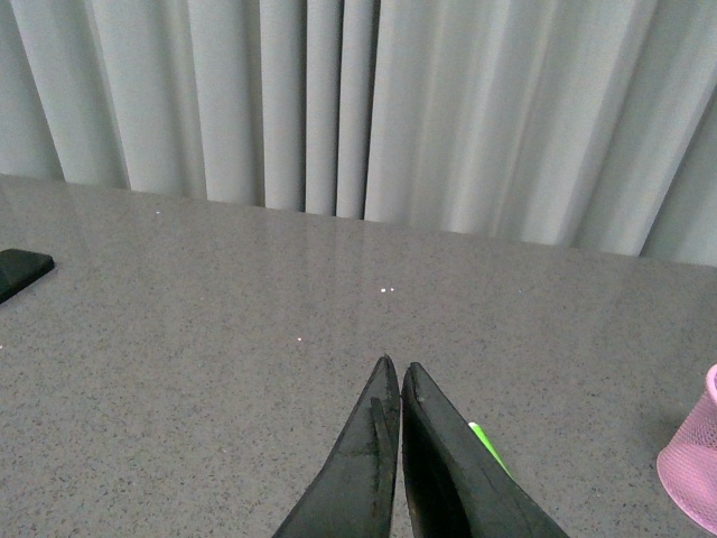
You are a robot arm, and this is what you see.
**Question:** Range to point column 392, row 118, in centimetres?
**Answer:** Approximately 63 cm.

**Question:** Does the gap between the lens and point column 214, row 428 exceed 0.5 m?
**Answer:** No.

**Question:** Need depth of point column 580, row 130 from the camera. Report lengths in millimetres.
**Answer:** Close to 592 mm.

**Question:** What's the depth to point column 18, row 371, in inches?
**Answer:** Roughly 16 in.

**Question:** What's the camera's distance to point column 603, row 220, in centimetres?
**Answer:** About 68 cm.

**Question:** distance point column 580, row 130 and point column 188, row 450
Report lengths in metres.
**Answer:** Close to 0.59 m.

